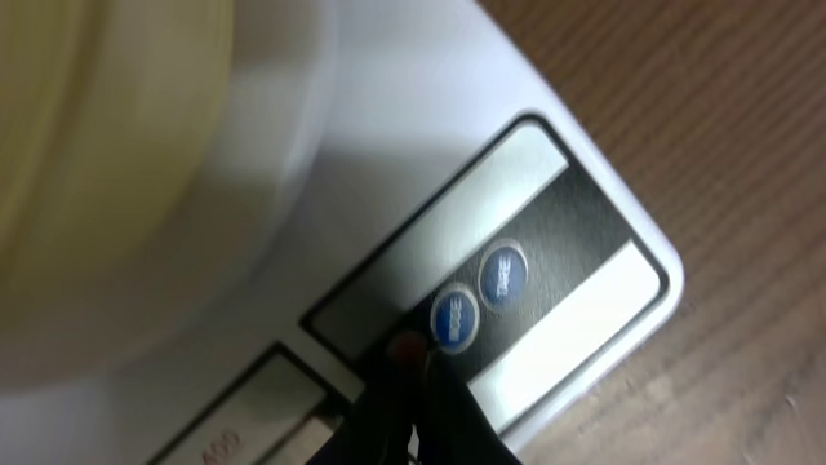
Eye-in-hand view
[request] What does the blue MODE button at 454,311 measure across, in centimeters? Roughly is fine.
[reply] approximately 1 centimeter
